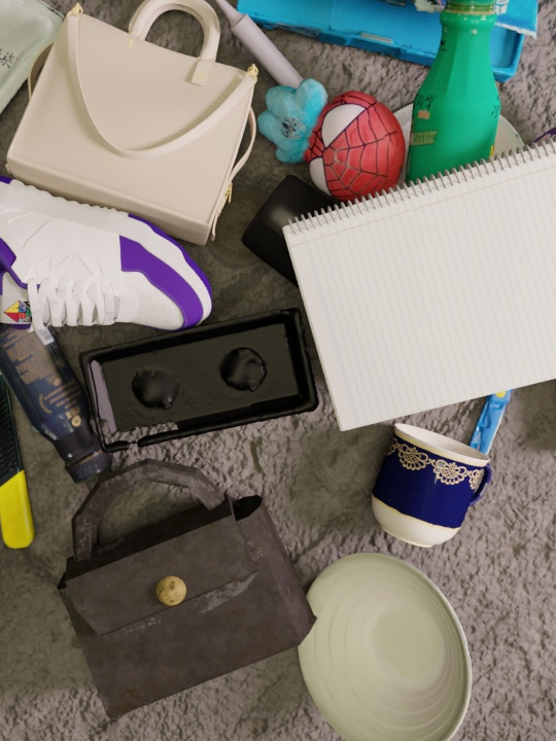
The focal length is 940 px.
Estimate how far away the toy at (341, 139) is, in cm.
79.0
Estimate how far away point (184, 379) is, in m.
0.789
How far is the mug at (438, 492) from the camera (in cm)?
83.4
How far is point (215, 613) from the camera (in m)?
0.776
